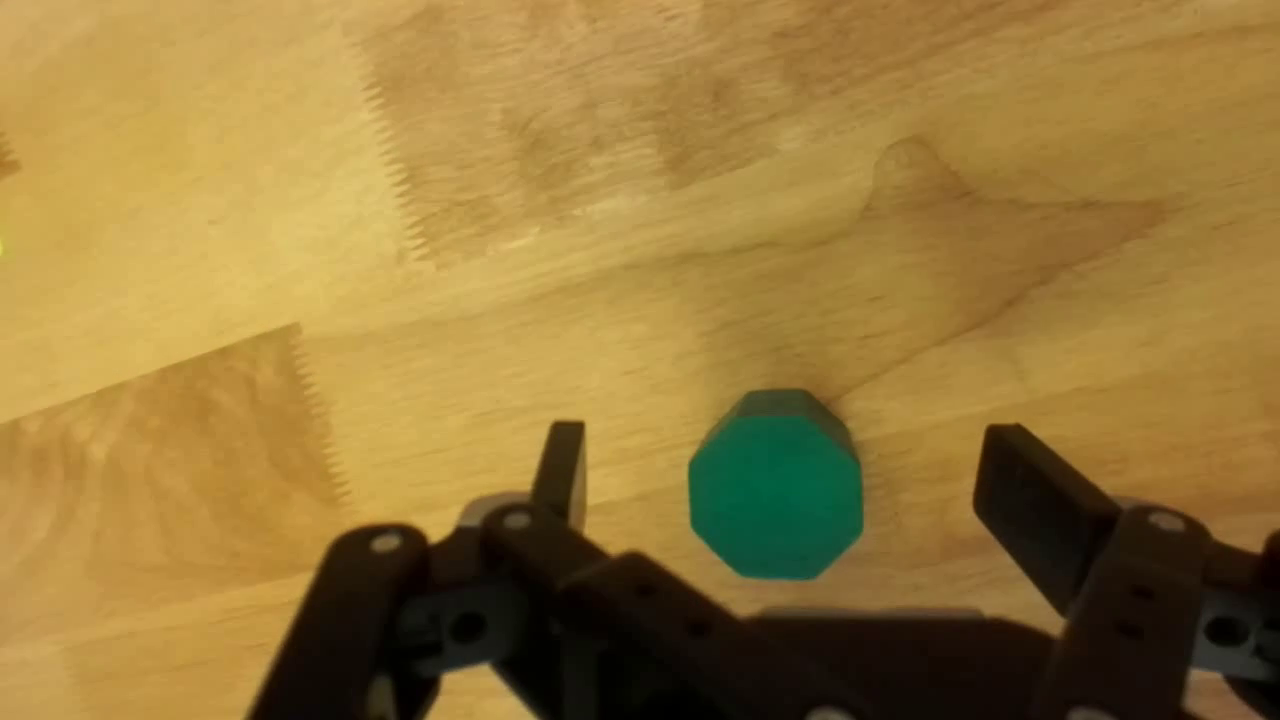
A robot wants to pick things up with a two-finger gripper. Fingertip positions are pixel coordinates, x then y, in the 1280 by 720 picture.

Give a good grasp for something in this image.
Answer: [[665, 443], [900, 492]]

